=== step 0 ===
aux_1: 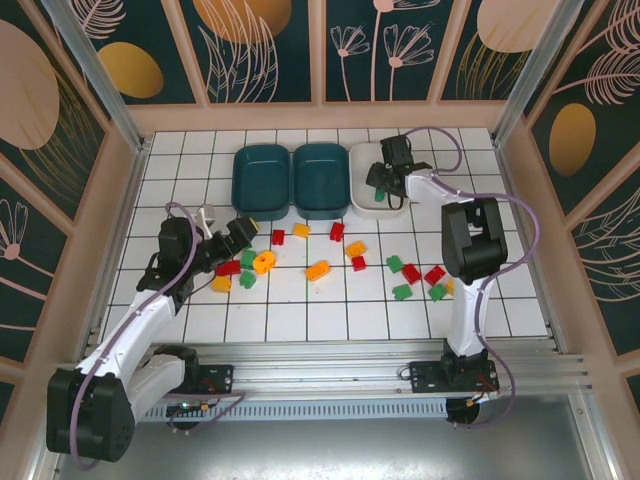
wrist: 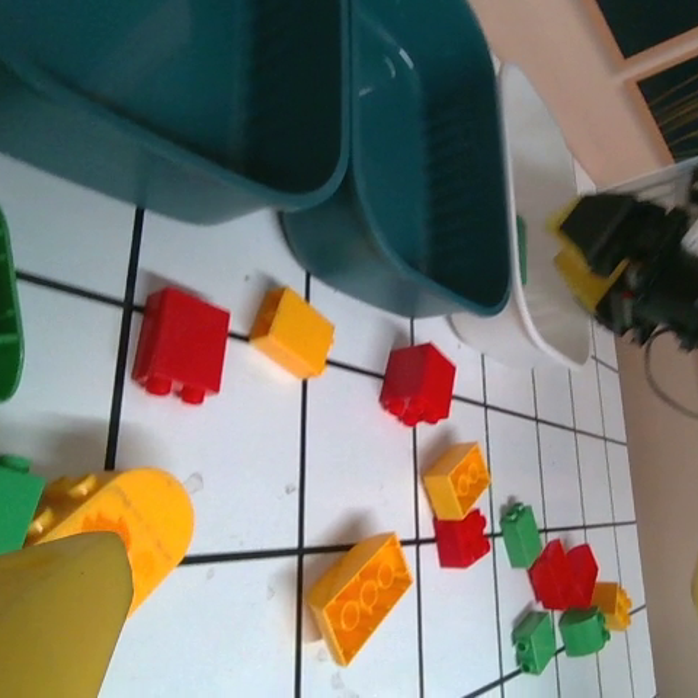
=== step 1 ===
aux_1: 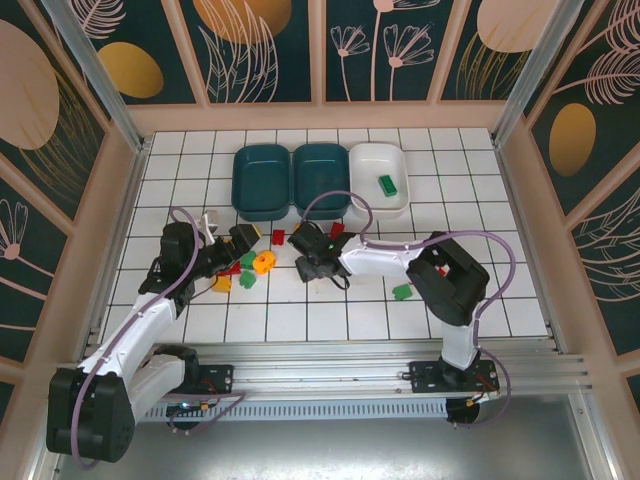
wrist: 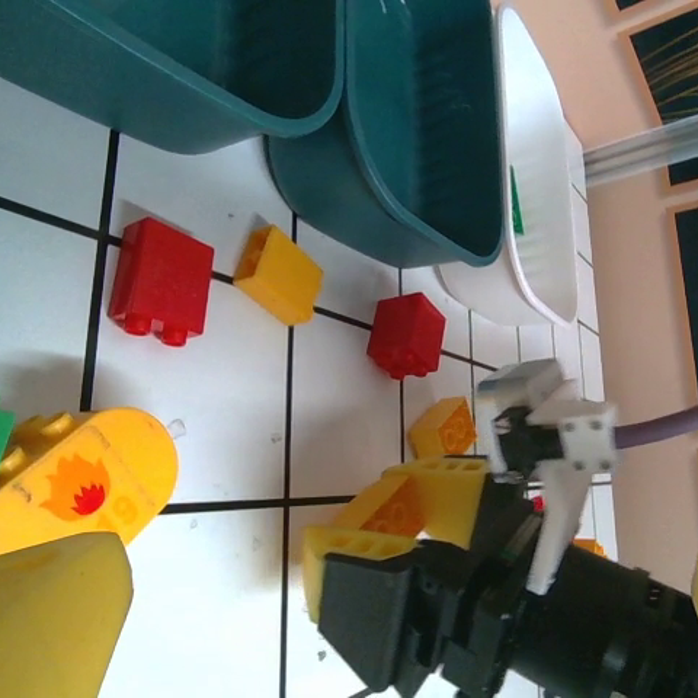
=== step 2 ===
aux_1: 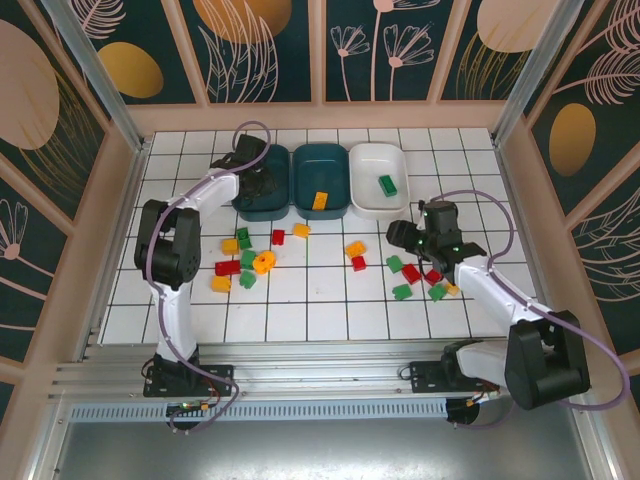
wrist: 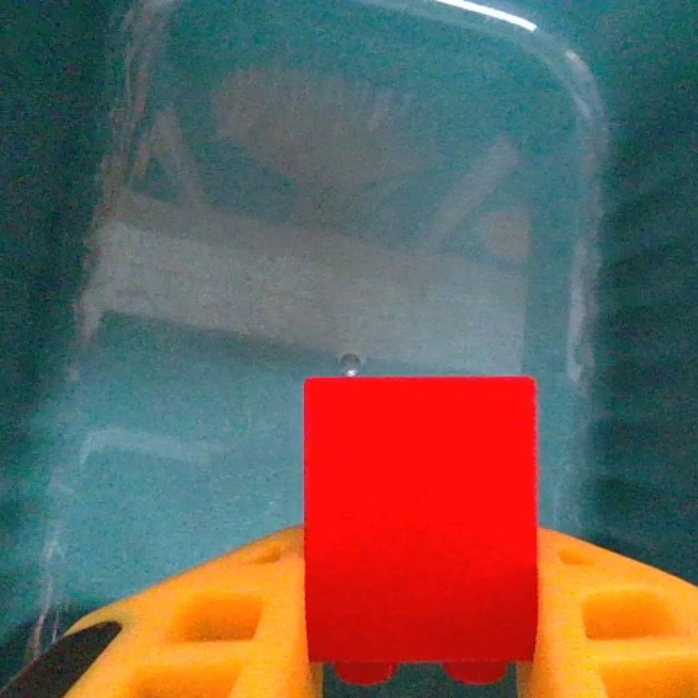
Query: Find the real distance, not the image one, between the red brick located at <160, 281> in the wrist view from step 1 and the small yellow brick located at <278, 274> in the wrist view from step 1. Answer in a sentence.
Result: The vector from the red brick located at <160, 281> in the wrist view from step 1 to the small yellow brick located at <278, 274> in the wrist view from step 1 has a length of 63 mm.
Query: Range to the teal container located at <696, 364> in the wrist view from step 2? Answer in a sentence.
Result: The depth of the teal container located at <696, 364> in the wrist view from step 2 is 133 mm.
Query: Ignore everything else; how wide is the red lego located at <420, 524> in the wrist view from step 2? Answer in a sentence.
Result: The width of the red lego located at <420, 524> in the wrist view from step 2 is 27 mm.
